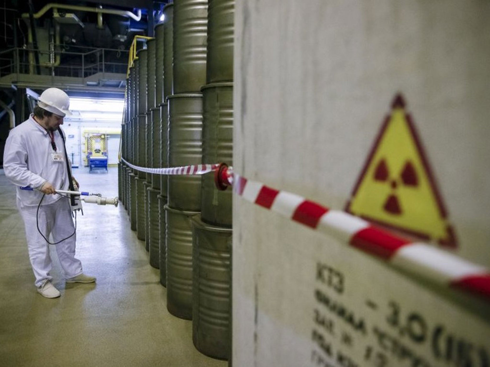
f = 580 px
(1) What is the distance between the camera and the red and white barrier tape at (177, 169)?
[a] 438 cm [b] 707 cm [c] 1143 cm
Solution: a
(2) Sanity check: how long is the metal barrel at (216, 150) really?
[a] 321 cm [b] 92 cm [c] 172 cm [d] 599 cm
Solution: b
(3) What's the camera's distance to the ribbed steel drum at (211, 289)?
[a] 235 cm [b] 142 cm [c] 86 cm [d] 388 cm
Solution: d
